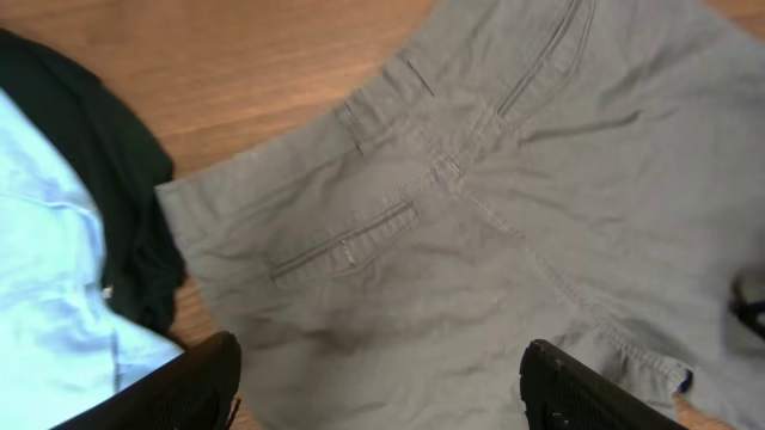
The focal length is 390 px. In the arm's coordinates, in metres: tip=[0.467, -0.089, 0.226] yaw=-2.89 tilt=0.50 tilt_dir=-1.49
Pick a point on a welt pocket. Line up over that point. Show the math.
Welt pocket: pixel (347, 244)
Spot straight below the gripper: (357, 265)
Gap right in the image ~ -0.009 m
Gap up in the image ~ 0.018 m
Image right, in the arm's axes = (cos(yaw), sin(yaw)) = (cos(-2.89), sin(-2.89)) = (-0.969, -0.249)
Image up, in the arm's axes = (-sin(yaw), cos(yaw)) = (0.249, -0.969)
Move = gap right * image right + gap up * image up = -0.009 * (-0.969, -0.249) + 0.018 * (0.249, -0.969) = (0.013, -0.015) m
Goal = tip + move = (0.467, -0.089) + (0.013, -0.015) = (0.480, -0.104) m
Length of the move = sqrt(0.013**2 + (-0.015)**2) = 0.01985 m
Lined up to begin with (within 0.02 m)? 0.01985 < 0.02, so yes
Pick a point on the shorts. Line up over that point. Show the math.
Shorts: pixel (479, 239)
Spot straight below the gripper: (357, 265)
Gap right in the image ~ 0.106 m
Gap up in the image ~ 0.022 m
Image right, in the arm's axes = (cos(yaw), sin(yaw)) = (cos(-2.89), sin(-2.89)) = (-0.969, -0.249)
Image up, in the arm's axes = (-sin(yaw), cos(yaw)) = (0.249, -0.969)
Move = gap right * image right + gap up * image up = 0.106 * (-0.969, -0.249) + 0.022 * (0.249, -0.969) = (-0.097, -0.048) m
Goal = tip + move = (0.467, -0.089) + (-0.097, -0.048) = (0.370, -0.137) m
Length of the move = sqrt((-0.097)**2 + (-0.048)**2) = 0.108 m
Lined up to begin with (within 0.02 m)? 0.108 >= 0.02, so no
